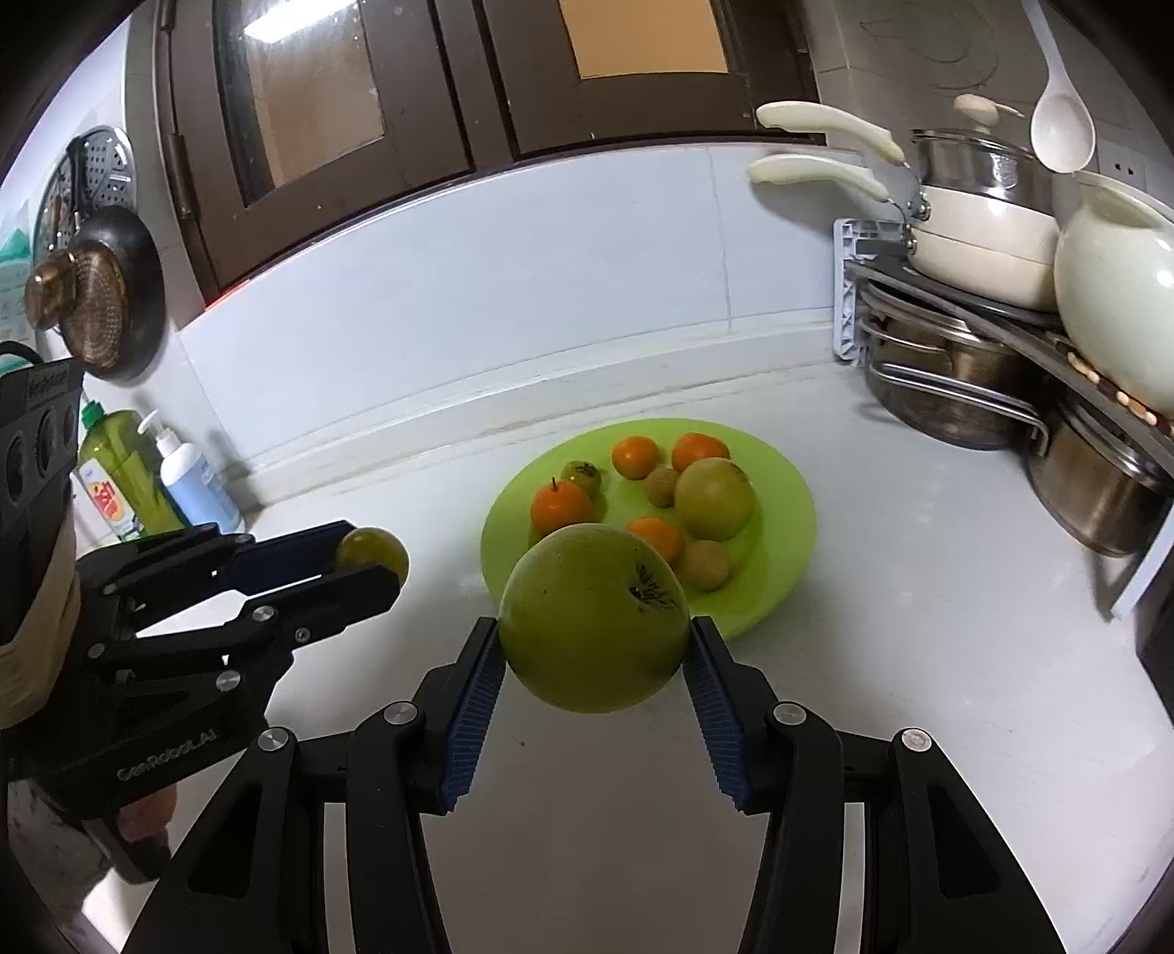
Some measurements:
**Question:** Locate the green apple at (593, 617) in 3D relative to the camera. Output x, y, z in inches, where the axes are x right, y up, z backward.
**Answer:** (0.0, -0.9, -3.6)

**Question:** Locate the bottle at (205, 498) in 3D relative to the camera. Output x, y, z in inches, where the axes are x right, y up, z backward.
**Answer:** (-16.7, 0.2, -14.1)

